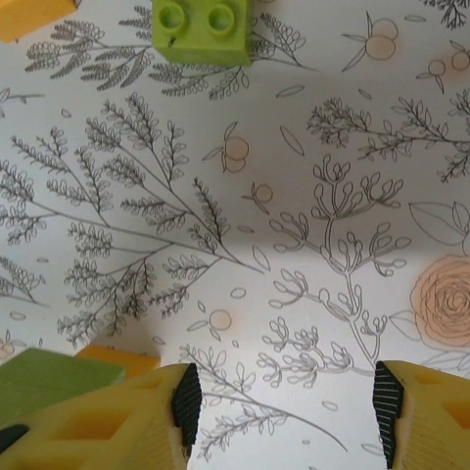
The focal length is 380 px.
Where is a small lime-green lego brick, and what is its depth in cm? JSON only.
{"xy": [194, 31], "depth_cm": 12.5}
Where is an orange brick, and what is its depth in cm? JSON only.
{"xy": [7, 20], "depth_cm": 13.5}
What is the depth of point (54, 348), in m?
0.162
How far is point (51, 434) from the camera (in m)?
0.062
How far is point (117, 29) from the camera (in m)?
0.145
